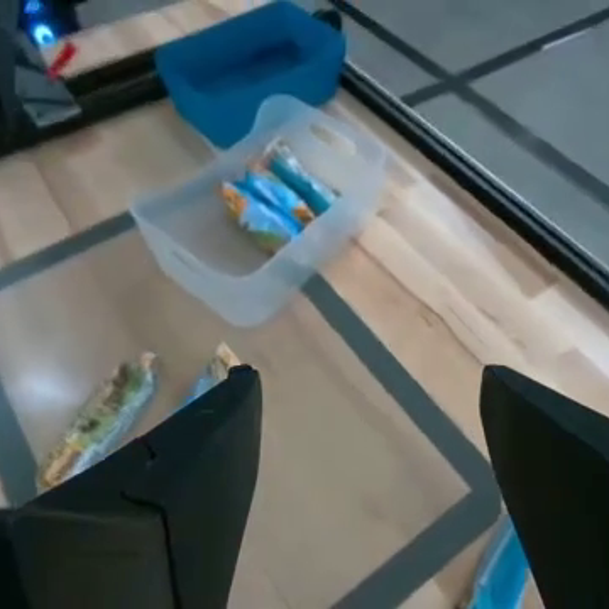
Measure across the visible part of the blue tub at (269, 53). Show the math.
Physical size ≈ 20.1 cm
Edges: (174, 106), (337, 32)
Size in pixels = √((337 − 174)² + (106 − 32)²) = 179 px
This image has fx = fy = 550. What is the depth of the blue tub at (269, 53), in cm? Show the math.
Depth = focal length × physical size ÷ size in pixels = 550 × 20.1 ÷ 179 = 61.8 cm
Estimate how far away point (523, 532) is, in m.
0.090
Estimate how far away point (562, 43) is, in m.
2.299
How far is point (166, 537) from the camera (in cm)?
5.9
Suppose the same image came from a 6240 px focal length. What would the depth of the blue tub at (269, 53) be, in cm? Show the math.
Depth = focal length × physical size ÷ size in pixels = 6240 × 20.1 ÷ 179 = 700.7 cm
